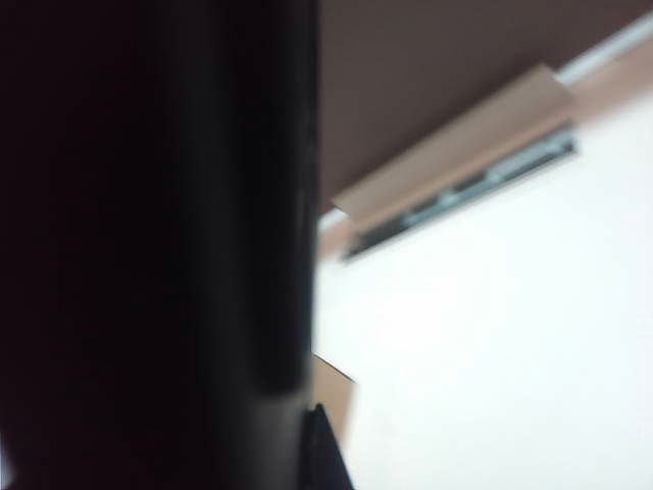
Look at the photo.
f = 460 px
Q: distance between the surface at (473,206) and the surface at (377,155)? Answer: Roughly 193 mm in a straight line.
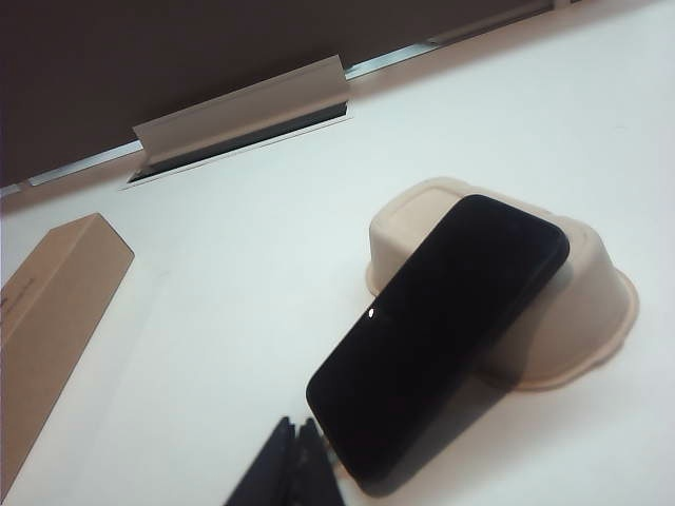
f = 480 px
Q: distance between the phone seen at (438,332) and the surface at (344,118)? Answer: Roughly 462 mm in a straight line.
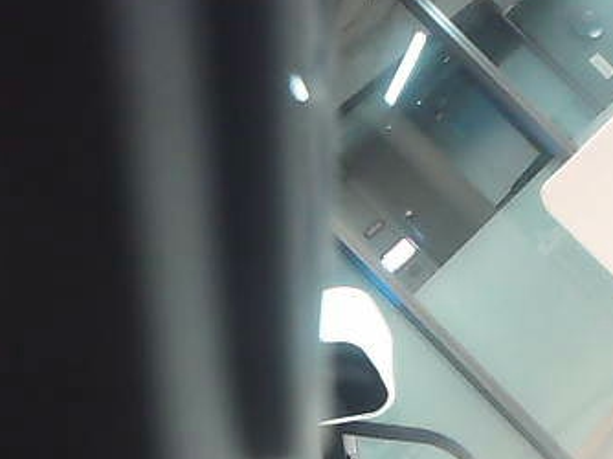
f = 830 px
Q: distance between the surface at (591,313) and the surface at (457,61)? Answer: Roughly 1332 mm in a straight line.
